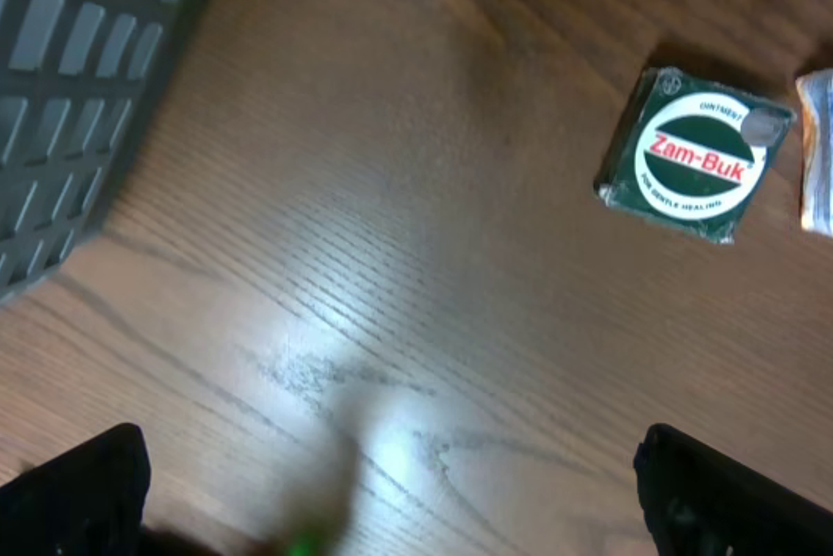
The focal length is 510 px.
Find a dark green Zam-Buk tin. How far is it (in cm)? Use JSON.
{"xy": [702, 132], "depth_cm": 22.6}
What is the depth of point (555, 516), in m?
0.315
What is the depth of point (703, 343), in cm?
27.5
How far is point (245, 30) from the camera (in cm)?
26.5
